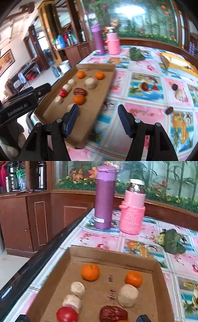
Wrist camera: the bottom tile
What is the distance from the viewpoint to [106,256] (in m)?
0.34

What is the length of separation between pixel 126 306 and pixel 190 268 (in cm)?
26.5

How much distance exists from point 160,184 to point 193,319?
1.32 meters

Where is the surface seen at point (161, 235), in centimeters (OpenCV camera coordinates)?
(20.2, -2.6, 46.8)

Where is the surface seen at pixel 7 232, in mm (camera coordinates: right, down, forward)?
(-1007, -143, 1507)

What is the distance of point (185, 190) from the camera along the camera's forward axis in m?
1.25

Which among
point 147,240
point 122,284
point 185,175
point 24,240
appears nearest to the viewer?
point 122,284

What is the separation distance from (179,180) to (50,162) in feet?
3.90

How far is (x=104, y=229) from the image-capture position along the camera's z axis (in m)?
0.54

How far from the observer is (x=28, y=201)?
1.33 metres

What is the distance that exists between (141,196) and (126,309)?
361 millimetres

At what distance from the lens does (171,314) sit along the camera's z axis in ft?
0.64

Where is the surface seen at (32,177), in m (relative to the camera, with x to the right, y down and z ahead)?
(-0.653, -0.689, 1.387)

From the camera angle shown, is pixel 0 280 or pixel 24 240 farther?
pixel 24 240

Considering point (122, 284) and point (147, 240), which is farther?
point (147, 240)

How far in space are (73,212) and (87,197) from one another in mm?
207

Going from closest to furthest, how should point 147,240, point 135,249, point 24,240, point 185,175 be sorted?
point 135,249
point 147,240
point 185,175
point 24,240

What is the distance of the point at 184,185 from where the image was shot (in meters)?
1.24

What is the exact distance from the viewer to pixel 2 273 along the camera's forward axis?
1.35 meters

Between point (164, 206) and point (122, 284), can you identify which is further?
point (164, 206)

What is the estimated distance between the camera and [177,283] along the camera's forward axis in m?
0.32

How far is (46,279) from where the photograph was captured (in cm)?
23.9

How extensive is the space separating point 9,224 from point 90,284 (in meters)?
1.52
